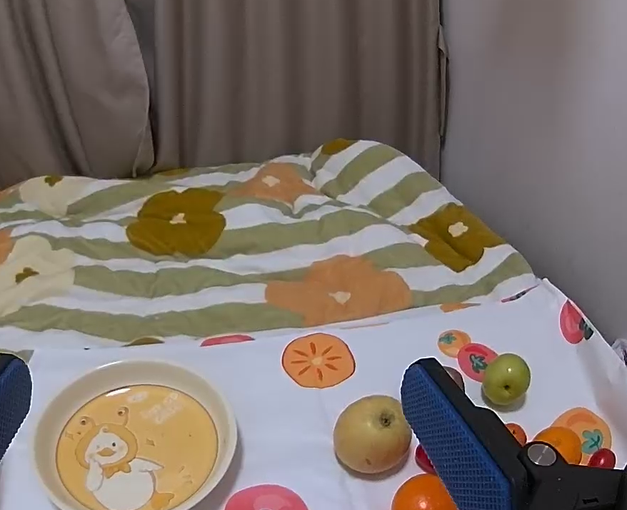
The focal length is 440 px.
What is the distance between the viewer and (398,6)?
4.336 ft

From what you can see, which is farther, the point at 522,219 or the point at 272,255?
the point at 522,219

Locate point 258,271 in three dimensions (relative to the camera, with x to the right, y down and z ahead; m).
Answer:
(-0.117, 0.035, 0.931)

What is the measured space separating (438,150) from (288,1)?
0.76 m

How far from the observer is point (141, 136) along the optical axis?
118.5cm

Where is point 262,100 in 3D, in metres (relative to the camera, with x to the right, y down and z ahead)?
(-0.157, -0.508, 1.383)

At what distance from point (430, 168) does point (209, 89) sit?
858 millimetres

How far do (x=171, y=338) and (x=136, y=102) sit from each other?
2.377 feet

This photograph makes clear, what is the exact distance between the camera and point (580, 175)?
3.095 feet

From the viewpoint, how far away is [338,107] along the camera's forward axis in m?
1.46

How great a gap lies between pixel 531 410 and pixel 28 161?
1495mm

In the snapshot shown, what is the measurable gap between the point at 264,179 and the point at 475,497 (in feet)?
4.01

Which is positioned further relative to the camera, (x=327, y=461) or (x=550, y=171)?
(x=550, y=171)

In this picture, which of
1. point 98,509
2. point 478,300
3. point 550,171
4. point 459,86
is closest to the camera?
point 98,509

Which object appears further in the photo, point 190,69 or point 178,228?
point 190,69

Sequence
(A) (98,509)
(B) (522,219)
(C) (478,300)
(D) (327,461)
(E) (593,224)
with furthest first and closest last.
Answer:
(B) (522,219) > (E) (593,224) > (C) (478,300) > (D) (327,461) > (A) (98,509)

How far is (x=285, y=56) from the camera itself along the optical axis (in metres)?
1.31

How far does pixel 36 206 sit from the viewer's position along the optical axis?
116.3cm

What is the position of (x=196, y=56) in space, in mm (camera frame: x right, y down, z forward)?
(-351, -629, 1250)

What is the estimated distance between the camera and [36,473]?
294 mm

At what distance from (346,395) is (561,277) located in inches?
35.26

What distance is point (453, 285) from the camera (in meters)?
0.89

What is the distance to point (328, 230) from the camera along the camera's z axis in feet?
3.31
